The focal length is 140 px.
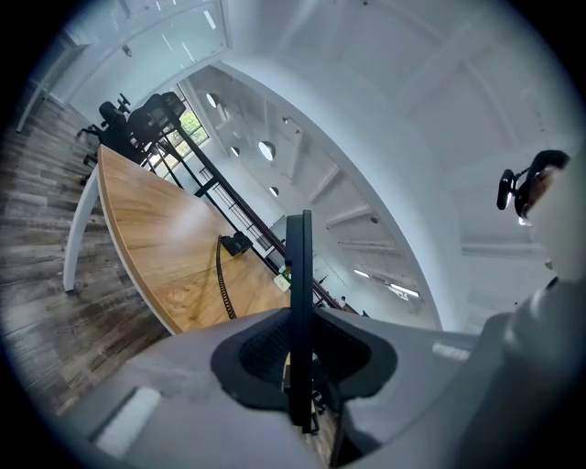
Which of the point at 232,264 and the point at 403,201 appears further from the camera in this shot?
the point at 403,201

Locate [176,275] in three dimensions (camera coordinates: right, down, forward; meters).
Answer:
(-0.298, 0.094, 0.270)

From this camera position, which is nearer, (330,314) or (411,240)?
(330,314)

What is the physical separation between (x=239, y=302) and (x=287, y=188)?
19.433ft

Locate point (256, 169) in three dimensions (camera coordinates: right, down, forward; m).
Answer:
(-1.792, -2.958, 5.601)

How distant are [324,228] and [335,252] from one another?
46.21 inches

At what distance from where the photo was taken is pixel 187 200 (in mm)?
645

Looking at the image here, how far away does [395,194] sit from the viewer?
4.825 feet

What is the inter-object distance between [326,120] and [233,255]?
72.26 inches

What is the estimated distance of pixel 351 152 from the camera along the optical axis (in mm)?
1413

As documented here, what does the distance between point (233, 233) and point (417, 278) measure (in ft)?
8.324

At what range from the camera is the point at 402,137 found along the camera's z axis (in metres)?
1.246

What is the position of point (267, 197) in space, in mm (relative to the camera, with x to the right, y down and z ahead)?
(-1326, -1770, 5948)

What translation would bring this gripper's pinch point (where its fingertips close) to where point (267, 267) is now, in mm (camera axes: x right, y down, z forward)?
(-271, 220, 1082)

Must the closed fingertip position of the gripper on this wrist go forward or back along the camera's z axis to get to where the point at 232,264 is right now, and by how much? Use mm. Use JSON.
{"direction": "forward", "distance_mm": 509}

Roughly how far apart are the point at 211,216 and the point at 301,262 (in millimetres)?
964

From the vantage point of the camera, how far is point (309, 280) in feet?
0.342

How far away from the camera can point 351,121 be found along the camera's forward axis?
55.80 inches

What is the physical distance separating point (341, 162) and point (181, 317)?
6.242 ft

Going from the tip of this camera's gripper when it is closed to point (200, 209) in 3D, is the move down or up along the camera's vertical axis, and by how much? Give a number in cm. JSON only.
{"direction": "up", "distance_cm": 22.9}

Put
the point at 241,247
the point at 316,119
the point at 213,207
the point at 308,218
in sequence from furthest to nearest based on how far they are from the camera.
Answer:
the point at 316,119
the point at 213,207
the point at 241,247
the point at 308,218

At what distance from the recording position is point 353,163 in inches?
55.60

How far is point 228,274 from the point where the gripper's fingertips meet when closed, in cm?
50.8

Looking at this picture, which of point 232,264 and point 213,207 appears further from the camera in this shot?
point 213,207

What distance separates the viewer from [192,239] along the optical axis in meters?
0.454

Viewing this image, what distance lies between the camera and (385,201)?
144.8cm

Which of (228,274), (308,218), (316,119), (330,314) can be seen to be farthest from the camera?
(316,119)
